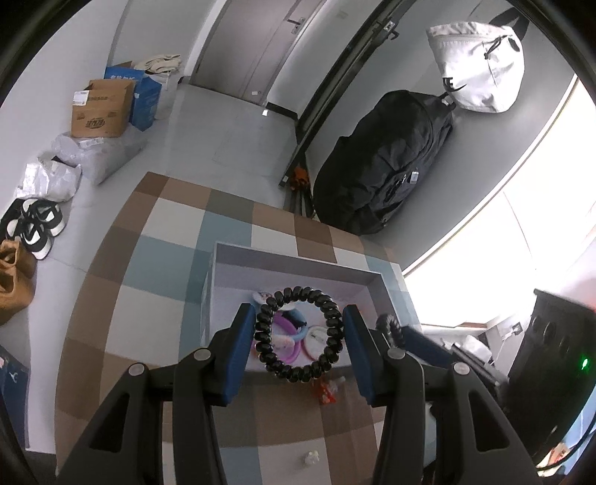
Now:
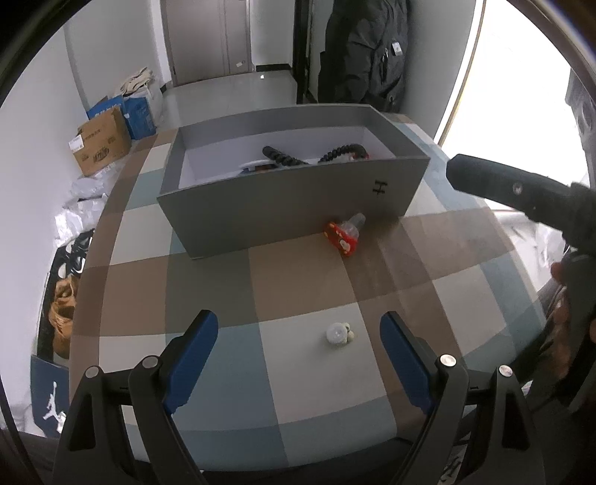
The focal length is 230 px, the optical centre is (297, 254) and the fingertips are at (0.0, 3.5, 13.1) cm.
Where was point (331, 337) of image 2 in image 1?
[308, 462]
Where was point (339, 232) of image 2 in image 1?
[325, 390]
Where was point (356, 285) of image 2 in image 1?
[325, 424]
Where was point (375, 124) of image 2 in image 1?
[374, 284]
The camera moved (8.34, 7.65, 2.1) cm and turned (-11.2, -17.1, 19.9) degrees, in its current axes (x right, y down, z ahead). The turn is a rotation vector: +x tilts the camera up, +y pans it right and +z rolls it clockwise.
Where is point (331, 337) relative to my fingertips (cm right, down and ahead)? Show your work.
In image 1: (308, 462)
Lens distortion: too large to triangulate
Depth ≈ 12.1 cm
Right of the camera ≈ 1.9 cm
Down from the camera ≈ 4.6 cm
From the fingertips = (right, down, depth) - fingertips = (1.9, 4.6, 12.1) - (0.0, 3.5, 13.1) = (1.9, 1.1, -1.0) cm
If I closed now, would that point be between the fingertips? yes
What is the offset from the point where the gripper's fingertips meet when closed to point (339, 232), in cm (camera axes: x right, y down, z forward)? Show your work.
In image 1: (325, 390)
Lens distortion: too large to triangulate
Depth ≈ 15.4 cm
Right of the camera = (x - centre x) × depth / focal length = (339 - 297) × 15.4 / 230 = 2.8 cm
Down from the camera = (y - centre y) × depth / focal length = (232 - 254) × 15.4 / 230 = -1.5 cm
From the fingertips = (right, down, depth) - fingertips = (2.8, -1.5, 15.4) - (0.0, 3.5, 13.1) = (2.8, -5.0, 2.3) cm
If I closed now, would that point be between the fingertips? no
